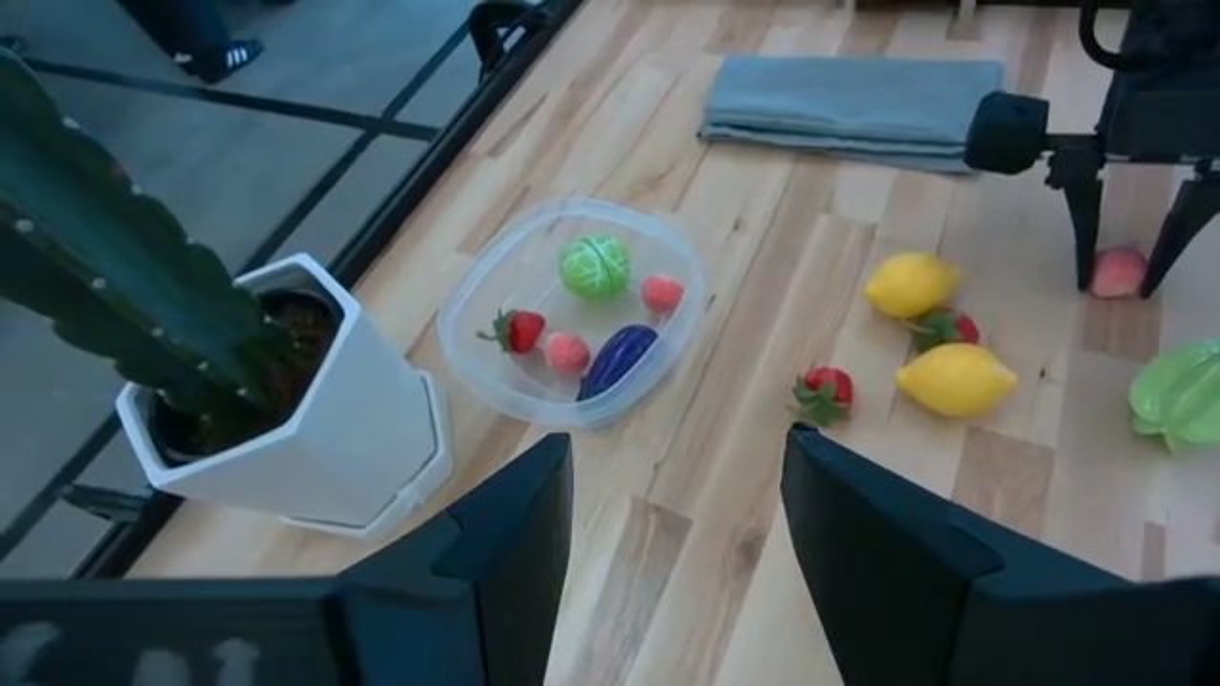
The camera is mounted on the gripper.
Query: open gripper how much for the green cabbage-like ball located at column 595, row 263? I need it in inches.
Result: 1.9
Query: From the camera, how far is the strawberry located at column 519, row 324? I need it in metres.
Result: 0.441
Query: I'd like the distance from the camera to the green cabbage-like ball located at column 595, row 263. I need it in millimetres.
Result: 439
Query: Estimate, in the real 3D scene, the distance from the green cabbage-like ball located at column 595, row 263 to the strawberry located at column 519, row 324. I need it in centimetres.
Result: 7.0
